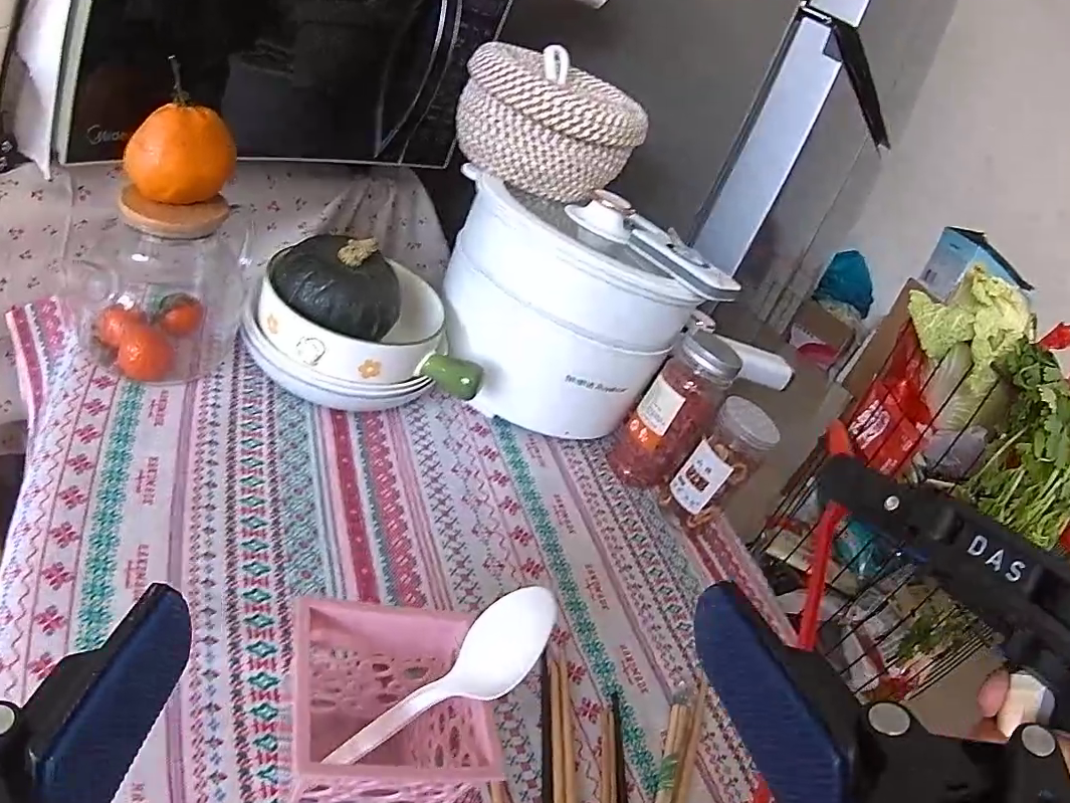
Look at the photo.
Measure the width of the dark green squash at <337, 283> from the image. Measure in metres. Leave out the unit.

0.101

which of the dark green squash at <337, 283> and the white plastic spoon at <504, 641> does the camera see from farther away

dark green squash

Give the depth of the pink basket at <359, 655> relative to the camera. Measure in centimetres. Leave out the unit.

25.8

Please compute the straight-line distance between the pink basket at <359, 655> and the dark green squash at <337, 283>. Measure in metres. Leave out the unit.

0.274

